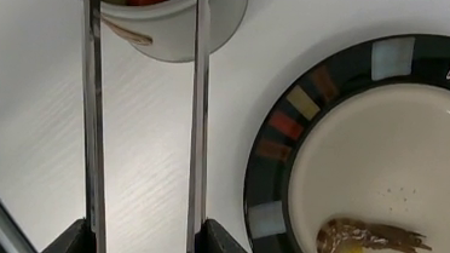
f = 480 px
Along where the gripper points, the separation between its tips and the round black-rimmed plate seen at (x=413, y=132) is 15 centimeters.
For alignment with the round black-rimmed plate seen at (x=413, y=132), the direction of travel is right.
